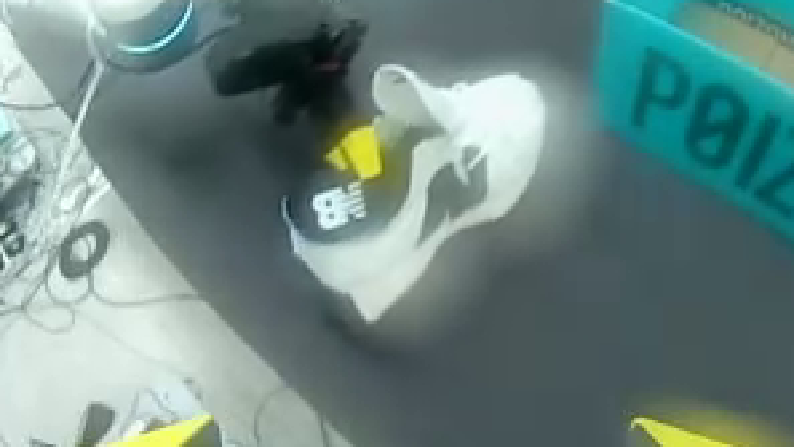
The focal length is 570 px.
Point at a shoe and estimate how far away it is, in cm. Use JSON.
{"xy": [445, 156], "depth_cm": 45.1}
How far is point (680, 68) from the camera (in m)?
0.438
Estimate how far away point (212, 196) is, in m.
0.581
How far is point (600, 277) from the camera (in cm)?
48.1
